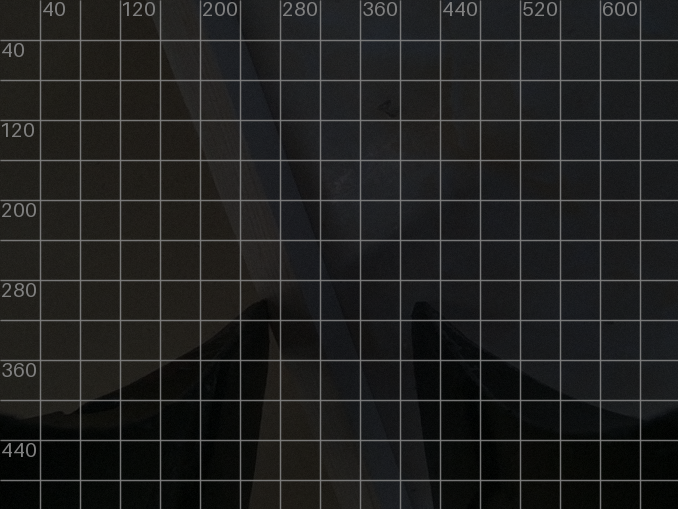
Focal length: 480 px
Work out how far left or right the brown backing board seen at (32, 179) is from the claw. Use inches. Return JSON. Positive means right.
{"right_in": -4.6}

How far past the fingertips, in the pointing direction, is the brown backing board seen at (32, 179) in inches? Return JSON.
{"value_in": 2.1}

